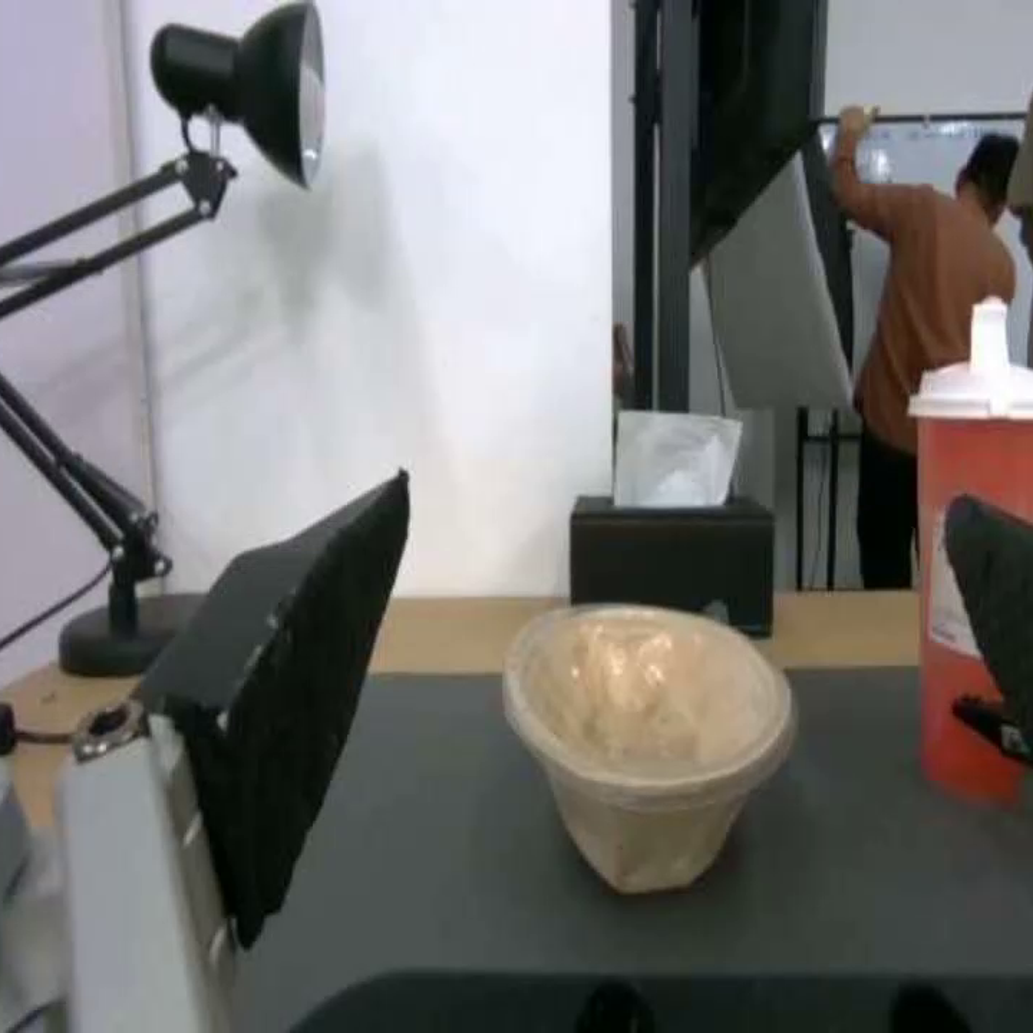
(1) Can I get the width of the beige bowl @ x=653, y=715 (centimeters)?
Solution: I'd estimate 15.9 centimeters.
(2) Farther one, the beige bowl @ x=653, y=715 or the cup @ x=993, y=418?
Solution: The beige bowl lies farther out.
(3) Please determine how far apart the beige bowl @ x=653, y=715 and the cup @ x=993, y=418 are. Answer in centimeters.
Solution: Approximately 23.2 centimeters.
